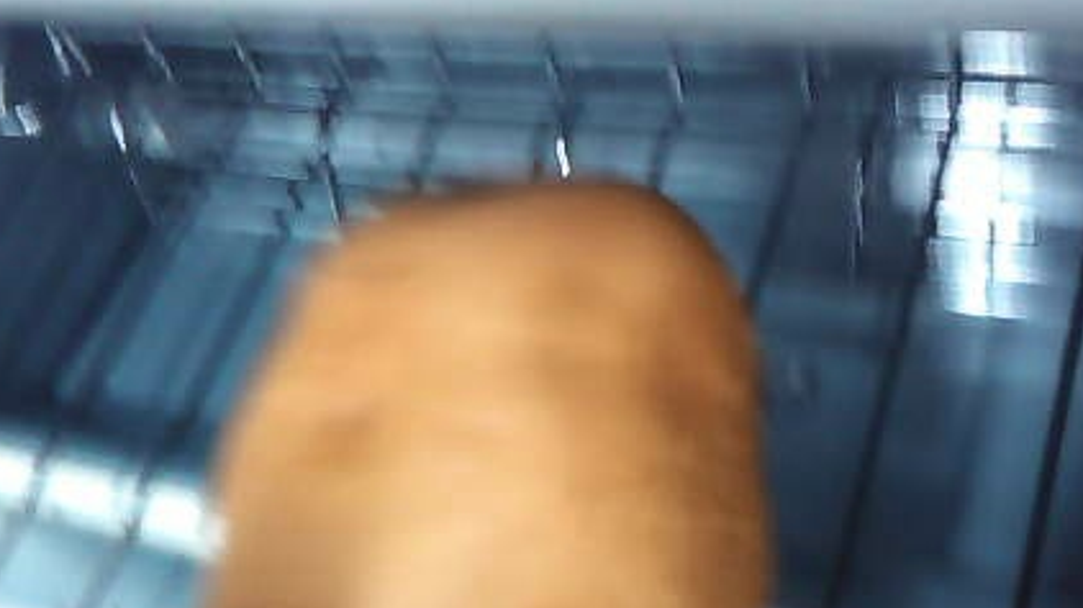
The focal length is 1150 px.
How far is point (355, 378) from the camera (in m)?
0.111
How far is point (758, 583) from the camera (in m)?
0.117
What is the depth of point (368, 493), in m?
0.104
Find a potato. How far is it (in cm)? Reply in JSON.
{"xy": [483, 560], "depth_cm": 9.9}
